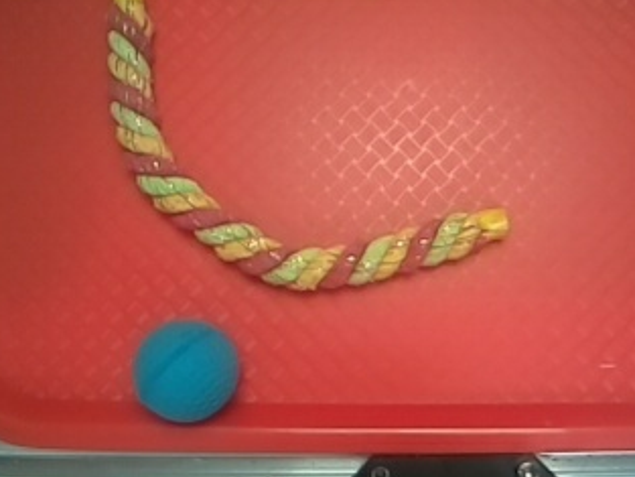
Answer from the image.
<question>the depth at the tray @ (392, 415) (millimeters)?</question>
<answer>Roughly 267mm from the viewpoint.</answer>
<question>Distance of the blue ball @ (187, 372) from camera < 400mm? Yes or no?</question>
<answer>Yes.</answer>
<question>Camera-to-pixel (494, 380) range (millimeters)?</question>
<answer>It's 269mm away.</answer>
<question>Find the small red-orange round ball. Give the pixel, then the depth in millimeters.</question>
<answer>I can't tell, because I don't see any small red-orange round ball.</answer>
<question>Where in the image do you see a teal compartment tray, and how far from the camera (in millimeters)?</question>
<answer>I can't answer that: there isn't a teal compartment tray in the photo.</answer>
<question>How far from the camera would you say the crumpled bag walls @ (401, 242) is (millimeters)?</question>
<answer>I'd need a view that shows the crumpled bag walls, and this one doesn't.</answer>
